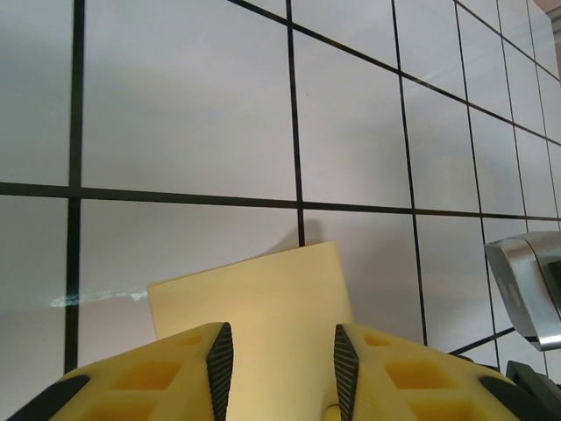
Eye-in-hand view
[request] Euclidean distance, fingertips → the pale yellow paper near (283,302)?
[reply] 7.0 centimeters
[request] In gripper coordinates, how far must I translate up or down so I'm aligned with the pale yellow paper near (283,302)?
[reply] 3.8 centimeters down
